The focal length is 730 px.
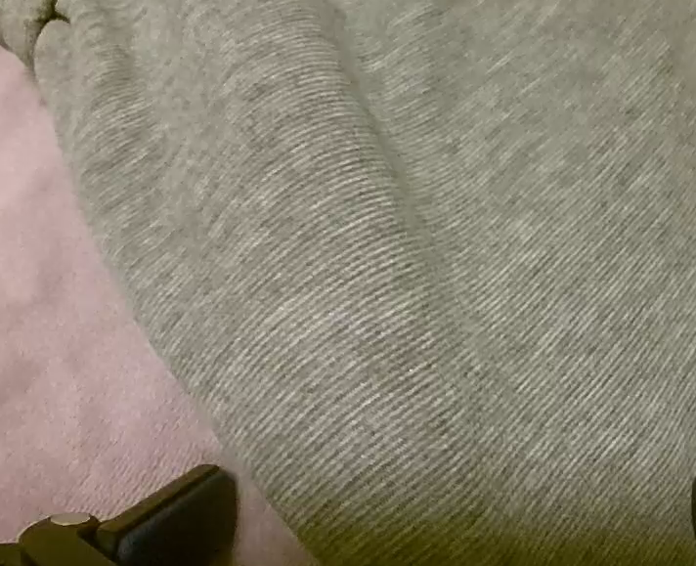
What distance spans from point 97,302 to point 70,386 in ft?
0.079

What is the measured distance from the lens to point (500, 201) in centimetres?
16.6

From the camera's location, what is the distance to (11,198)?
204mm

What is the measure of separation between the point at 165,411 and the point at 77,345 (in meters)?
0.031

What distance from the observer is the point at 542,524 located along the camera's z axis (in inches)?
5.13

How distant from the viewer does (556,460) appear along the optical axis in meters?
0.138

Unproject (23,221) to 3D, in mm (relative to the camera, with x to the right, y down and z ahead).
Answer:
(-96, -18, 199)

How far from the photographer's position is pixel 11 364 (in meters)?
0.174

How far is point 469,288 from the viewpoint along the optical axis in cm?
15.6

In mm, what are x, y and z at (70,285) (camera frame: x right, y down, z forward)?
(-75, 0, 187)

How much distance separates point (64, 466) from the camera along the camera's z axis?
0.158m

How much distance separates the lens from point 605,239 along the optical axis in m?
0.162

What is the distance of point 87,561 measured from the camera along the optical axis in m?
0.084

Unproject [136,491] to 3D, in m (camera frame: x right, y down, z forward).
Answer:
(-0.049, 0.046, 0.155)
